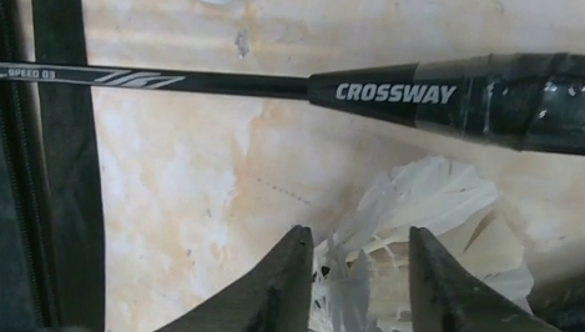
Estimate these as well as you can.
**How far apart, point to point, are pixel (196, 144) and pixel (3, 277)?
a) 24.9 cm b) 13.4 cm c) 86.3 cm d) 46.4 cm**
b

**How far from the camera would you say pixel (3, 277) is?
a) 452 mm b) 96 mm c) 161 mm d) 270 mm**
d

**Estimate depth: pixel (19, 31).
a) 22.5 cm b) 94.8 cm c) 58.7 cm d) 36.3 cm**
a

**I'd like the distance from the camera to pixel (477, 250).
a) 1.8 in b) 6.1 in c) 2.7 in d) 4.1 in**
b

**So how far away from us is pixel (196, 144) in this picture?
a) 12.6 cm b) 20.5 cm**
b

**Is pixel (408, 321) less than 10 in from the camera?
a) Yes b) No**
a

